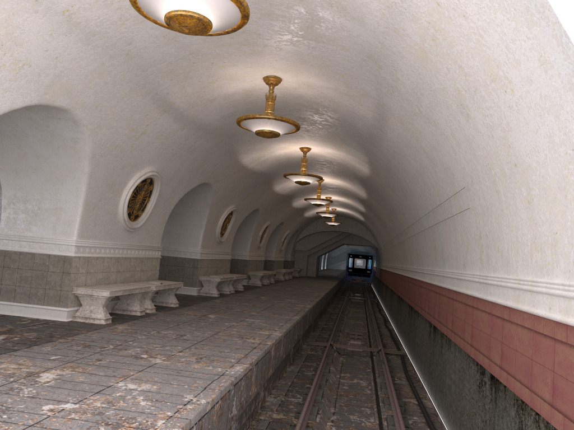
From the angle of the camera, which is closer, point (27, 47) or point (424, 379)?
point (27, 47)

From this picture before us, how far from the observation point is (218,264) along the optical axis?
15280 mm

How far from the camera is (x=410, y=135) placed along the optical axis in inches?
276

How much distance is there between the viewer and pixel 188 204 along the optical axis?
1328 centimetres

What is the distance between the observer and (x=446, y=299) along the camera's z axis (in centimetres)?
739

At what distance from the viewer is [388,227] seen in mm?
17828

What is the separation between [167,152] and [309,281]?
1775cm

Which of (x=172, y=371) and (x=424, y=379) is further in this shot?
(x=424, y=379)

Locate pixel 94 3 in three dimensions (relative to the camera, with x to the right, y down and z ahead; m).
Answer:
(-1.96, -2.17, 5.07)

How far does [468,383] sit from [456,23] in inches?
170

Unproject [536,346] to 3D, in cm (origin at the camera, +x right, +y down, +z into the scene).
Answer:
(182, 96, 362)

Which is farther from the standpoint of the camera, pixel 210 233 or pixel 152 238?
pixel 210 233

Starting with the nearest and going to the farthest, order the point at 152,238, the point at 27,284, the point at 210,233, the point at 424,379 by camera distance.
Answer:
the point at 27,284, the point at 424,379, the point at 152,238, the point at 210,233

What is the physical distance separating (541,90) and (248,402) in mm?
4376

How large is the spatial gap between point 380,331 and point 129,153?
37.6ft

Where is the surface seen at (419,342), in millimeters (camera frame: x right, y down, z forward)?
(2898, 2800, 10913)

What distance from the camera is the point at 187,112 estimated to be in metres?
8.42

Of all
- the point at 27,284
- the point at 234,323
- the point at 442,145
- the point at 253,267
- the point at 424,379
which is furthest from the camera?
the point at 253,267

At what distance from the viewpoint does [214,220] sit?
14.1 metres

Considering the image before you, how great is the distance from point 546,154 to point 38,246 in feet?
23.2

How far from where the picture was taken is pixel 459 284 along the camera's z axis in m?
6.41

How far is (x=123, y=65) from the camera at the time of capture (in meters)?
6.30

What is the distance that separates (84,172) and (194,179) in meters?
3.93
